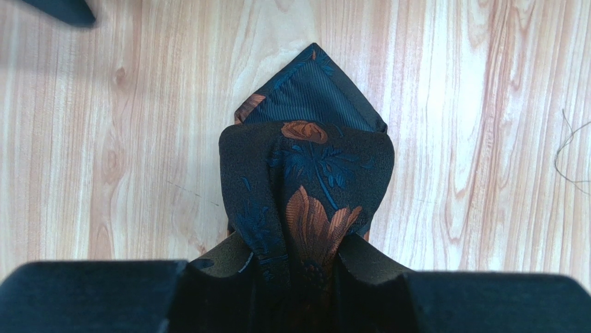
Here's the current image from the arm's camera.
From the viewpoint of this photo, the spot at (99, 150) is 164 millimetres away.
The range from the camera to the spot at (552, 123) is 151 millimetres.
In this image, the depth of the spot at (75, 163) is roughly 165 millimetres.
